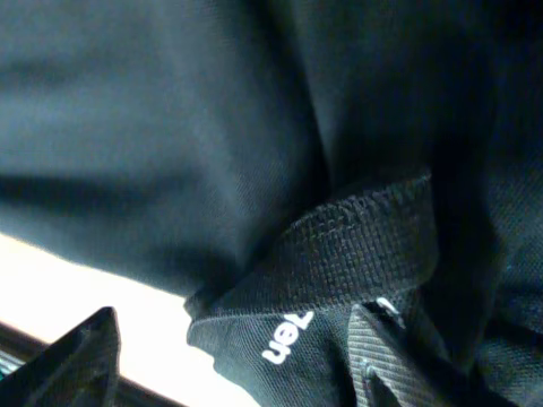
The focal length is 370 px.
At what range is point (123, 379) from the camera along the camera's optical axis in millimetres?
280

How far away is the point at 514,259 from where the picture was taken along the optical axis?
0.117 metres

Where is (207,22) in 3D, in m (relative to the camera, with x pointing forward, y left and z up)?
(0.107, 0.019, 0.054)

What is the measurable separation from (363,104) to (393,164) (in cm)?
2.0

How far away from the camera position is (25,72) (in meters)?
0.145

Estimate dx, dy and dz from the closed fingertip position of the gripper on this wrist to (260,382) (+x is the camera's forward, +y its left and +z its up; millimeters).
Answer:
(45, -6, -34)

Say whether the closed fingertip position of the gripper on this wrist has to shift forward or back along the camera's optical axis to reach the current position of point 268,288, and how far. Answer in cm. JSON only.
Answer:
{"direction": "forward", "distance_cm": 2.4}

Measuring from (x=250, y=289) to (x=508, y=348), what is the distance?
0.088 metres

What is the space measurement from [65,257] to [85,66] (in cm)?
10.4

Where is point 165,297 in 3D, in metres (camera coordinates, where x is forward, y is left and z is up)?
(0.201, 0.060, -0.053)

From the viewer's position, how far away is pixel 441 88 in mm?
103

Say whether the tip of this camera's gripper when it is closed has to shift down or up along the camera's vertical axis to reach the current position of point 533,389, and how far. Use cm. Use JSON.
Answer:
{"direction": "down", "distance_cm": 2.7}

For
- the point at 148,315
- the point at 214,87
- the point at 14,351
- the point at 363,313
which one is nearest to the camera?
the point at 363,313

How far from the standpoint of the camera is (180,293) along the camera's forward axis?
0.167 metres

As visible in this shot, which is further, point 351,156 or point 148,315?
point 148,315

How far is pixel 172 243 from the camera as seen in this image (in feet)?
0.523

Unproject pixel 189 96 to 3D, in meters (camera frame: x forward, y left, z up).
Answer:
(0.124, 0.028, 0.037)

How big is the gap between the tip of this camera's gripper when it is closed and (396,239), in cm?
4.9

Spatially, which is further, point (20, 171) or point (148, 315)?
point (148, 315)

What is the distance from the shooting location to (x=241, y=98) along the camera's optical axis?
11.6 centimetres

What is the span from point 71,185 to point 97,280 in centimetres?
7.5

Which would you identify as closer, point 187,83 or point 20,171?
point 187,83

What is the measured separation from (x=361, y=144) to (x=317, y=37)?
34 millimetres

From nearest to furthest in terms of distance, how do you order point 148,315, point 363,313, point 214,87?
point 363,313 < point 214,87 < point 148,315

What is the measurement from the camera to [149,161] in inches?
5.84

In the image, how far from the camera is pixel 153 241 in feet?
0.531

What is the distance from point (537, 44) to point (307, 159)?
63 mm
